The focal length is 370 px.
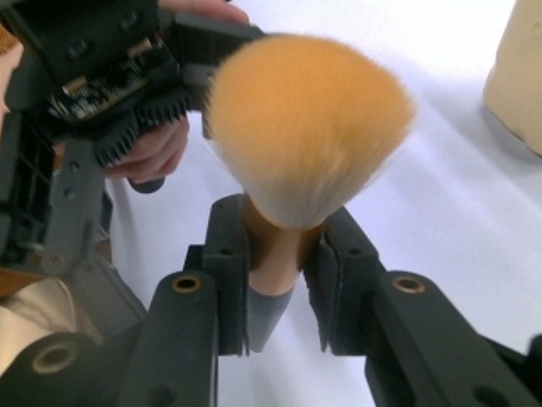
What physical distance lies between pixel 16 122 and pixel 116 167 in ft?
0.170

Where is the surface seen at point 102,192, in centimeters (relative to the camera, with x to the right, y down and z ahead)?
(-6.4, -0.4, 13.4)

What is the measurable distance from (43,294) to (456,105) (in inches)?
15.22

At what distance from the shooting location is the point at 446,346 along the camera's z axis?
2.20 inches

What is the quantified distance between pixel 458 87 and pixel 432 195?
0.108 meters

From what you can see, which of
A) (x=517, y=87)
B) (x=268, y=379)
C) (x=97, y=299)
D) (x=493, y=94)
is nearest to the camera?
(x=97, y=299)

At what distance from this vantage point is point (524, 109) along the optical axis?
249 mm

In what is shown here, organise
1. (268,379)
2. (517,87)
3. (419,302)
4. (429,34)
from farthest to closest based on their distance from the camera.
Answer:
(429,34) > (517,87) > (268,379) > (419,302)

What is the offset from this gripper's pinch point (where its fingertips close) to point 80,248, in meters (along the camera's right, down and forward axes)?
(-0.061, 0.008, 0.001)

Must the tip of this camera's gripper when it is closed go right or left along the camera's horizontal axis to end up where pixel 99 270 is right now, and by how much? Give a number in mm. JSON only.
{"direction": "left", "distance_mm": 55}

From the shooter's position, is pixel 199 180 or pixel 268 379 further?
pixel 199 180

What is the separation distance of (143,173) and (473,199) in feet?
0.692

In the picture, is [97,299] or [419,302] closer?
[419,302]

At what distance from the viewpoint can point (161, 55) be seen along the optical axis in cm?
13.8

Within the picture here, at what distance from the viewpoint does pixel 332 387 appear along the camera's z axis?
209 mm

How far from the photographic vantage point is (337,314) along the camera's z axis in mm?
79

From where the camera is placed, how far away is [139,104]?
141mm

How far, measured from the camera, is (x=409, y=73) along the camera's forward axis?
1.067 feet

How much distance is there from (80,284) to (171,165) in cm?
9.4

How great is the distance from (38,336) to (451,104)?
1.245 ft

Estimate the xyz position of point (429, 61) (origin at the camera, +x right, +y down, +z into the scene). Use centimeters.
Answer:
(13.6, -12.2, 32.9)

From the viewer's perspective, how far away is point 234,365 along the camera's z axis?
0.732 ft

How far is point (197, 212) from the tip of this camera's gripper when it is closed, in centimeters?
18.5

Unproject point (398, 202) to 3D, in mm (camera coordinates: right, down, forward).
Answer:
(88, -1, 262)

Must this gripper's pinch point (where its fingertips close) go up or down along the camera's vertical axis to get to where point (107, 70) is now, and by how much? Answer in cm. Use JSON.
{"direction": "up", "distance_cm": 5.6}

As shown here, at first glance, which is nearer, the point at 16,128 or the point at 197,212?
the point at 16,128

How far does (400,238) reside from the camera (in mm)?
248
